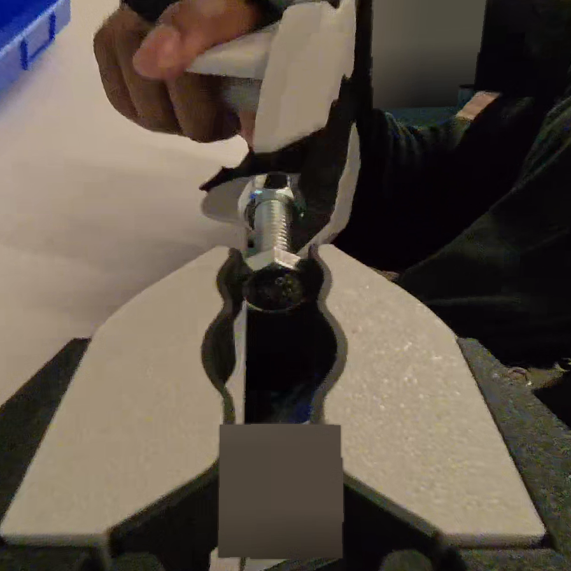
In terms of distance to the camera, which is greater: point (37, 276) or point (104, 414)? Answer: point (37, 276)
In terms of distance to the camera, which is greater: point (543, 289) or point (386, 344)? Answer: point (543, 289)
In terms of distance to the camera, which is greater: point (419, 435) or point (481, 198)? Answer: point (481, 198)
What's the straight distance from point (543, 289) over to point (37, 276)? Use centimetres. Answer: 23.4
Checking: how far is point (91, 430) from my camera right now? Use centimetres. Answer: 7.6
